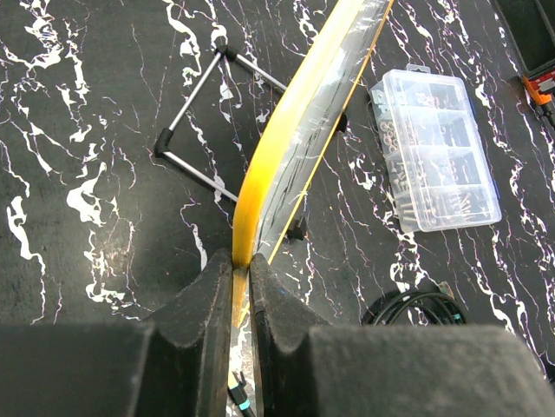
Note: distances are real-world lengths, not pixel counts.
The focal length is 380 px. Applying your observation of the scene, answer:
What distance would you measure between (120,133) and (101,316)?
16.5 cm

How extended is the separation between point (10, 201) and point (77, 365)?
32.4 centimetres

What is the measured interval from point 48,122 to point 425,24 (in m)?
0.556

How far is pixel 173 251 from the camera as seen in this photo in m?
0.336

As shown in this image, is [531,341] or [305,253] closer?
[305,253]

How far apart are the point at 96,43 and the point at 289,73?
0.214 m

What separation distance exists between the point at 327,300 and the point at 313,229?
0.076 m

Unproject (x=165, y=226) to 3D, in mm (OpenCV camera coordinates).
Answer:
(-104, 16, 338)

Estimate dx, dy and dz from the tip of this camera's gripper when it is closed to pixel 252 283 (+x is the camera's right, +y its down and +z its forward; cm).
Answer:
(0.8, 0.3, -4.0)

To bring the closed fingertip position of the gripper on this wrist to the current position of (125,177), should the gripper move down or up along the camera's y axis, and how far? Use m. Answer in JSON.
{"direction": "up", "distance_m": 0.047}

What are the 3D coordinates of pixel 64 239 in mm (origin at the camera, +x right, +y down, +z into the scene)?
(-177, 26, 296)

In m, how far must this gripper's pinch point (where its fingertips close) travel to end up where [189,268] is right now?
0.205

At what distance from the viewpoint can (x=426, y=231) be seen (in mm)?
491

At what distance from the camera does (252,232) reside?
0.110 meters

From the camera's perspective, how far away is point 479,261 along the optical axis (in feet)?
1.720

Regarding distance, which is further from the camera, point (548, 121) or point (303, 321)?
point (548, 121)

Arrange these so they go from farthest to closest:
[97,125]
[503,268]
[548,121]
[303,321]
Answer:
[548,121]
[503,268]
[97,125]
[303,321]

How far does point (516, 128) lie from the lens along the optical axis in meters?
0.643

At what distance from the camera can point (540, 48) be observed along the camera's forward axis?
0.290 m

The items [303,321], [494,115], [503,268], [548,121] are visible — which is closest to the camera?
[303,321]

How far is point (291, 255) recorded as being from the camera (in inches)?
15.45

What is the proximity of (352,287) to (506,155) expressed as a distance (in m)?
0.376

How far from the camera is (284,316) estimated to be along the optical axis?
82mm

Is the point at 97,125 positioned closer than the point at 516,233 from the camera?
Yes

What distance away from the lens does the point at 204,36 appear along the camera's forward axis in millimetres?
407

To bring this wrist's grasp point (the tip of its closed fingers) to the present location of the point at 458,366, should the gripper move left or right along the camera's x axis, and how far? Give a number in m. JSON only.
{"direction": "right", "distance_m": 0.030}

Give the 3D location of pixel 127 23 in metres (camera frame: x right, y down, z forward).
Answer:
(-0.152, -0.187, 0.369)
